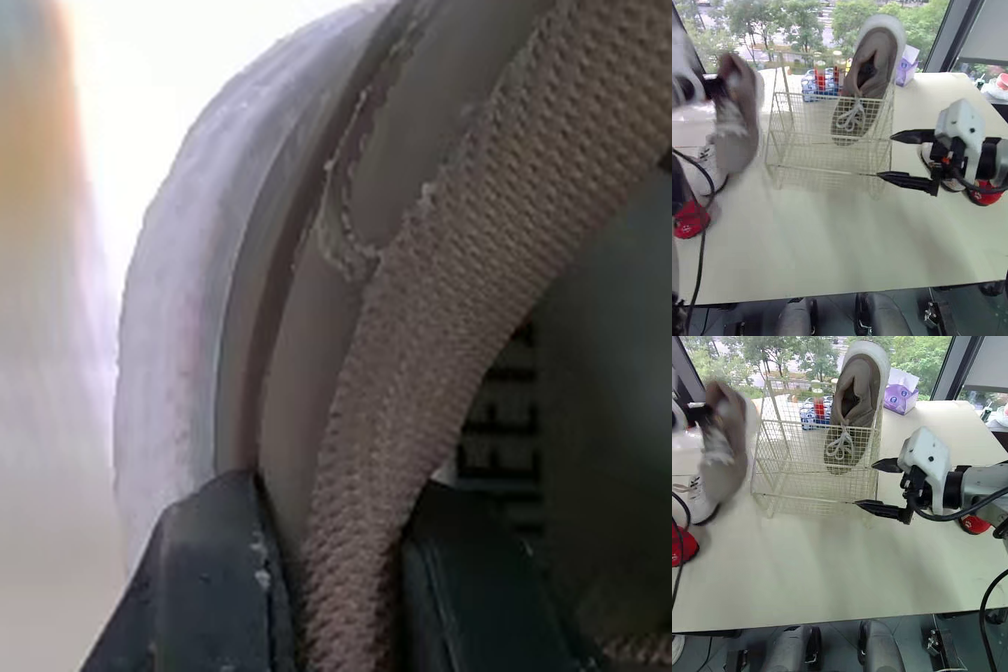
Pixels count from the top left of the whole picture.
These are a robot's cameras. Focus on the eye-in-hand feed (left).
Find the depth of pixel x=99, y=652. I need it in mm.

approx. 67 millimetres

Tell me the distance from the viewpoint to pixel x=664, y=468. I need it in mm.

approx. 116 millimetres

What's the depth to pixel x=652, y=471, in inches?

approx. 4.6 inches

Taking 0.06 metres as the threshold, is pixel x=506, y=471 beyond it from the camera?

yep

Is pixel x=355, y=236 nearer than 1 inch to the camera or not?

nope

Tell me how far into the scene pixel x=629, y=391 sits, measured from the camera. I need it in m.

approx. 0.119 metres

